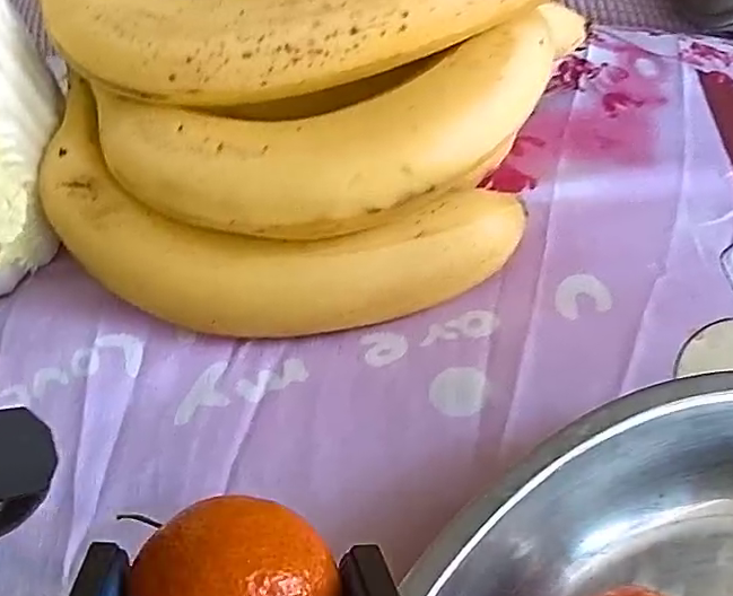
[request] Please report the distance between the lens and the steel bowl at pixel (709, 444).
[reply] 17.8 centimetres.
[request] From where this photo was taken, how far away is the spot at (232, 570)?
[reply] 10.1 centimetres.
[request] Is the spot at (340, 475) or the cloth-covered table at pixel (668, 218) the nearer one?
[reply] The spot at (340, 475).
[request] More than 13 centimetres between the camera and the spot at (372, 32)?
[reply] Yep.
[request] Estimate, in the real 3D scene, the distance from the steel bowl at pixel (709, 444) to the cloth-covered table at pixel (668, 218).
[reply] 11.2 centimetres.
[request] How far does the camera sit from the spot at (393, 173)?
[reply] 20.9 centimetres.
